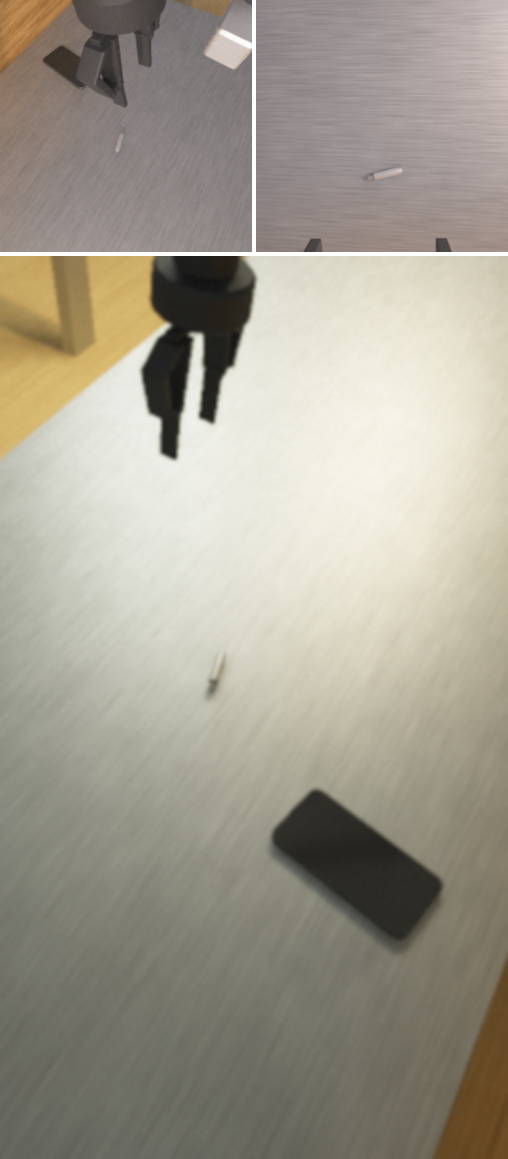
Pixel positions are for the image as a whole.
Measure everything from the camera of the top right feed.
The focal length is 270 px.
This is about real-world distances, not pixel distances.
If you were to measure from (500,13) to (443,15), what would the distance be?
7.3cm

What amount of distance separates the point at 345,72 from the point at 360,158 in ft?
0.420

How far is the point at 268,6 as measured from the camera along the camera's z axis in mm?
392

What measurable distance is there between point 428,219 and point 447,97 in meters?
0.187

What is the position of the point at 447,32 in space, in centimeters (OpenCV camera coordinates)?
(8.8, -12.7, 37.0)

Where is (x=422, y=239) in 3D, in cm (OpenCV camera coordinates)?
(6.3, 17.4, 42.0)

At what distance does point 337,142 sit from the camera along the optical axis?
411 mm

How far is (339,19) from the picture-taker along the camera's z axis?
384mm

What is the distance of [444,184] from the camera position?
40.3 centimetres

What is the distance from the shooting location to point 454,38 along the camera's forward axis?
0.370 m

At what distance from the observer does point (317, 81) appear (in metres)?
0.400

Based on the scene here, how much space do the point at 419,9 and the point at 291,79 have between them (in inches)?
8.12

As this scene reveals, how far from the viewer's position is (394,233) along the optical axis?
16.67 inches

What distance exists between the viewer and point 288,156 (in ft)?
1.389
